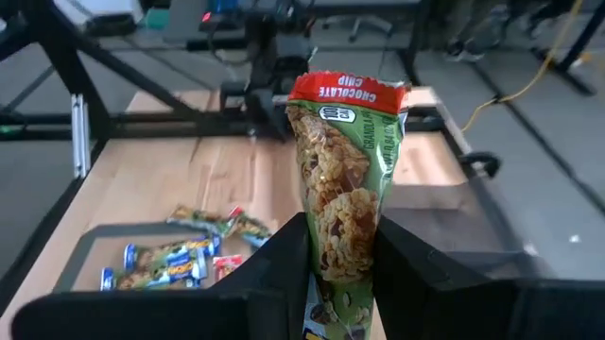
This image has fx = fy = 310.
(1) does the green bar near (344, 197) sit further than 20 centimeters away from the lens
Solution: no
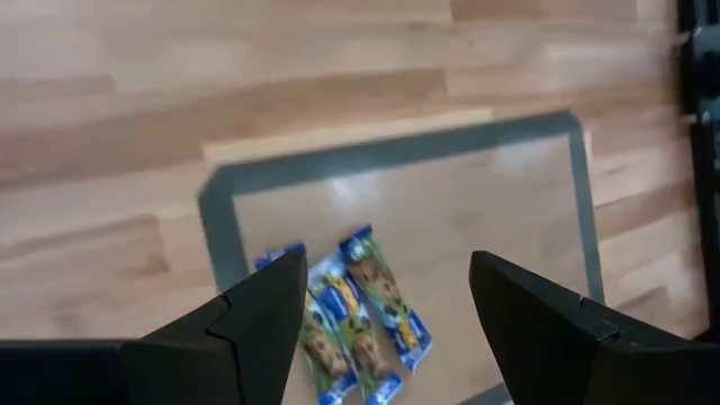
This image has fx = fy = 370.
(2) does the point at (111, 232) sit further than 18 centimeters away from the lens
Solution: yes
